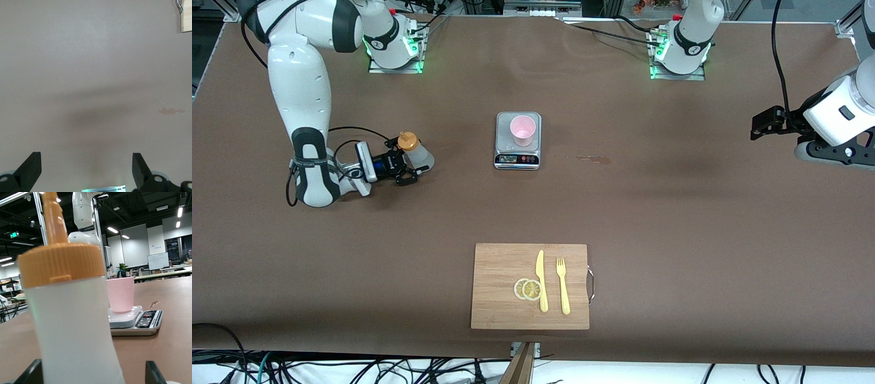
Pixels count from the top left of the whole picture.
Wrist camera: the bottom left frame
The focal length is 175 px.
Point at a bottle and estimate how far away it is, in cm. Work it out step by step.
Location: (79, 341)
Endpoints: (32, 311), (107, 296)
Span in the image = √((107 - 32)² + (311 - 296)²) = 76 px
True span ≈ 4.5 cm
Depth = focal length · true span / span in the image = 175 · 4.5 / 76 = 10.4 cm
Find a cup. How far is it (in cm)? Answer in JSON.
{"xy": [120, 294], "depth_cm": 41.8}
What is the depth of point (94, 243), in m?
1.043
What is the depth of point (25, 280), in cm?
9.4
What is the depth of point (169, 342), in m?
0.312
